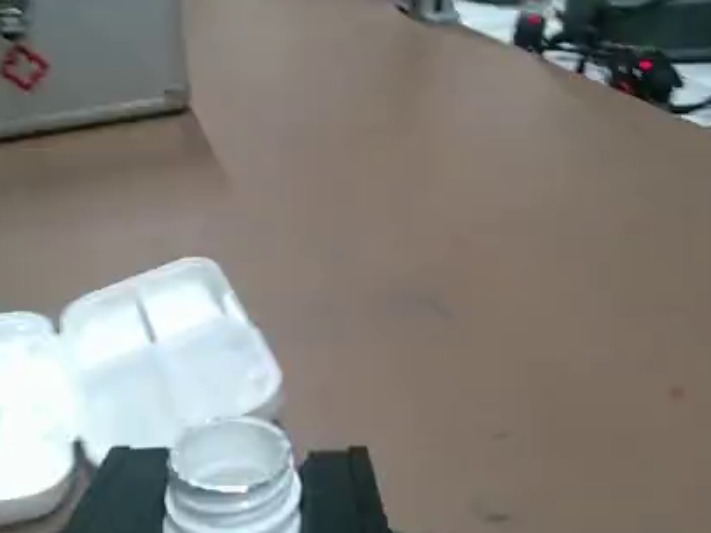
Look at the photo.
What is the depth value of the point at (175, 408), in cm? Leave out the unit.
24.3
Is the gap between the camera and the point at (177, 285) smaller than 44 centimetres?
Yes.
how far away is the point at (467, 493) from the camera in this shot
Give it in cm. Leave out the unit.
24.1
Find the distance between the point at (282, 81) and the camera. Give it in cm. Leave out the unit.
61.8
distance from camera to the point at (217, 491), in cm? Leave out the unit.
11.7
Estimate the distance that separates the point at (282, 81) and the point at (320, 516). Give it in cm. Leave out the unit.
54.4
